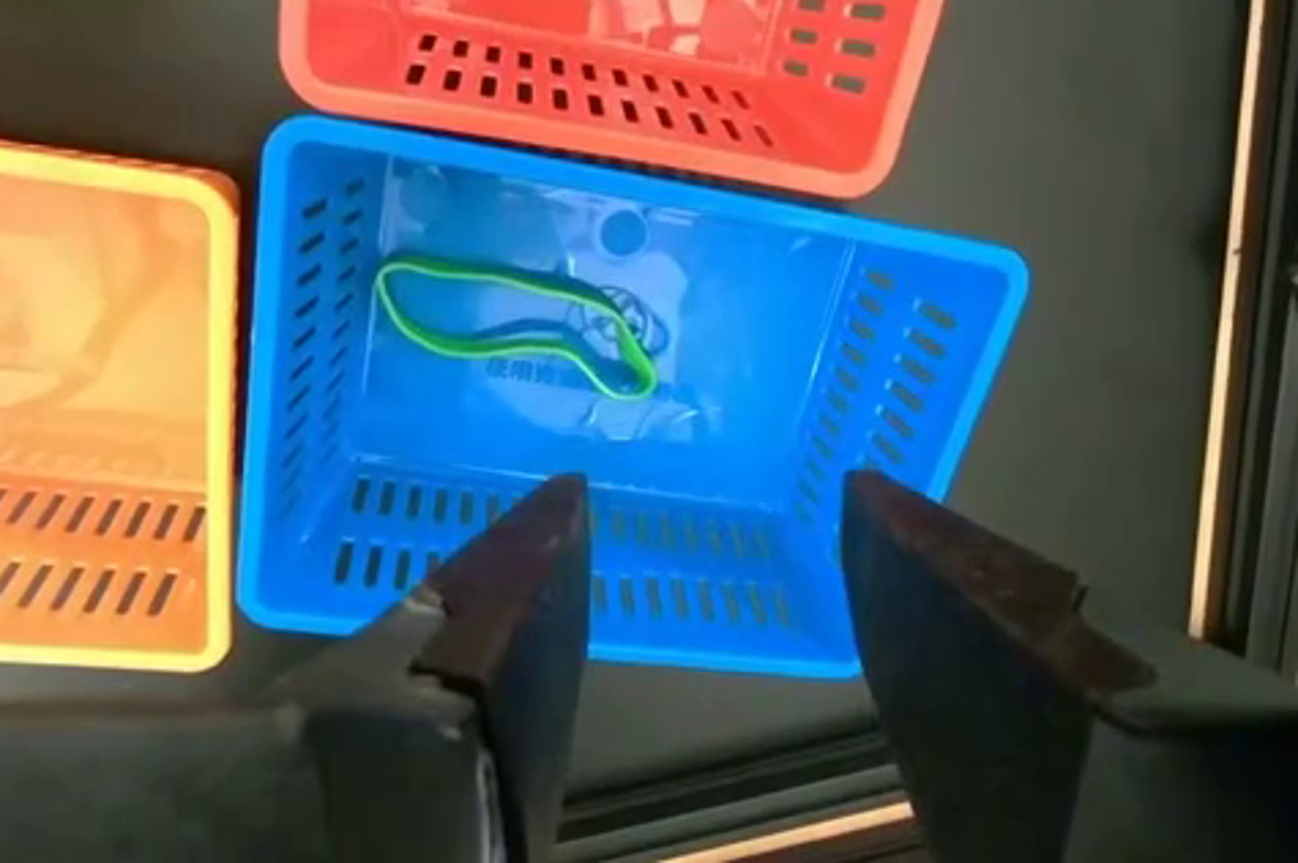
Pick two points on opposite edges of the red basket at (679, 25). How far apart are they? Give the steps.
Real size ≈ 11.6 cm
Edge pixels: (282, 38), (930, 38)
Size in the image = 930 − 282 = 648 px
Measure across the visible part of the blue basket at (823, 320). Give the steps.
Real size ≈ 15.3 cm
Edge pixels: (253, 365), (950, 475)
Size in the image = √((950 − 253)² + (475 − 365)²) = 706 px
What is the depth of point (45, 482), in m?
0.233
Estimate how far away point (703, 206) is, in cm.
17.1
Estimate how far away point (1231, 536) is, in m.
0.288
